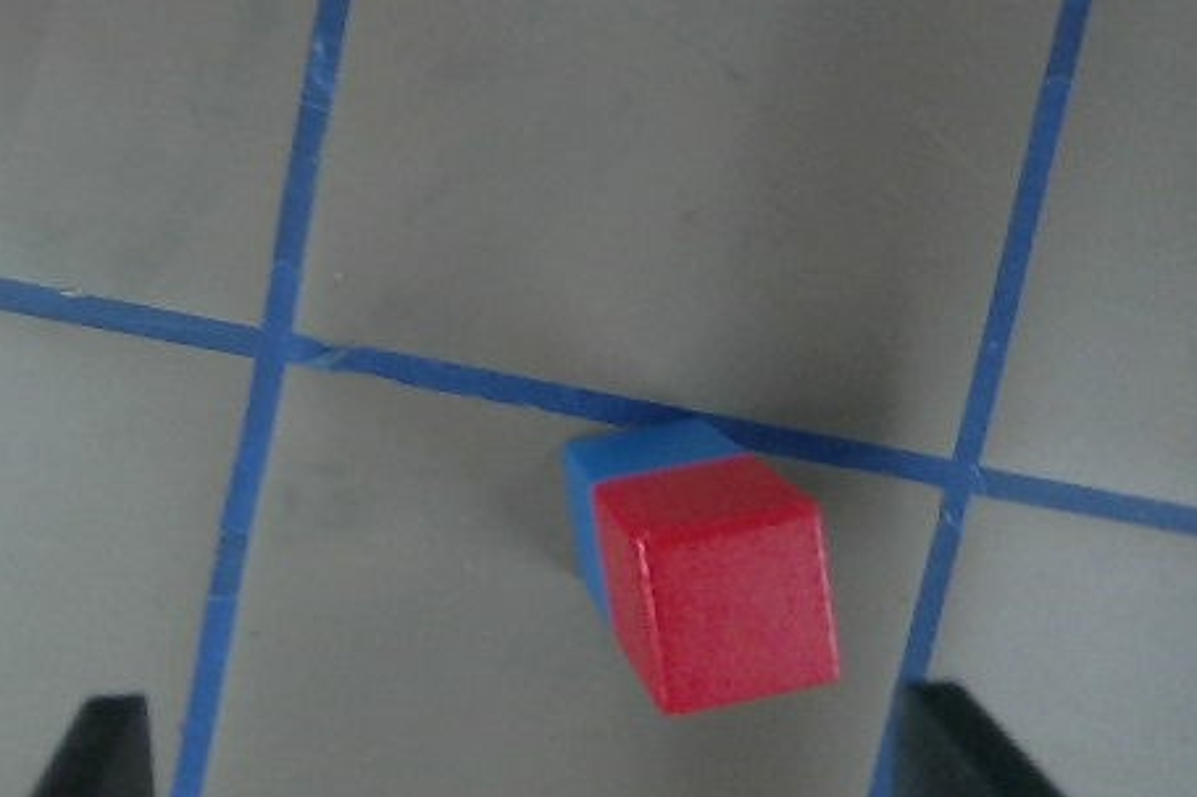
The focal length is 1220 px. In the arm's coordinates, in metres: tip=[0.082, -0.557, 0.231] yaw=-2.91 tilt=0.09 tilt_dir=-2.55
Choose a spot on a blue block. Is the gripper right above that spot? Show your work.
Blue block: pixel (643, 451)
Where the gripper would land: (399, 410)
Gap right in the picture ≈ 0.074 m
Gap up in the picture ≈ -0.011 m
Picture right, in the arm's axes = (cos(yaw), sin(yaw)) = (cos(-2.91), sin(-2.91)) = (-0.973, -0.230)
Picture up, in the arm's axes = (-sin(yaw), cos(yaw)) = (0.230, -0.973)
Move = gap right × picture right + gap up × picture up = 0.074 × (-0.973, -0.230) + (-0.011) × (0.230, -0.973) = (-0.075, -0.006) m
Goal = tip + move = (0.082, -0.557) + (-0.075, -0.006) = (0.007, -0.563) m
Length of the move = √((-0.075)² + (-0.006)²) = 0.075 m
Lined up (within 0.02 m)? 0.075 ≥ 0.02, so no
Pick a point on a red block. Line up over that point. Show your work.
Red block: pixel (714, 551)
Where the gripper would land: (399, 410)
Gap right in the picture ≈ 0.076 m
Gap up in the picture ≈ -0.024 m
Picture right, in the arm's axes = (cos(yaw), sin(yaw)) = (cos(-2.91), sin(-2.91)) = (-0.973, -0.230)
Picture up, in the arm's axes = (-sin(yaw), cos(yaw)) = (0.230, -0.973)
Move = gap right × picture right + gap up × picture up = 0.076 × (-0.973, -0.230) + (-0.024) × (0.230, -0.973) = (-0.079, 0.006) m
Goal = tip + move = (0.082, -0.557) + (-0.079, 0.006) = (0.003, -0.551) m
Length of the move = √((-0.079)² + 0.006²) = 0.079 m
Already lined up (within 0.02 m)? 0.079 ≥ 0.02, so no
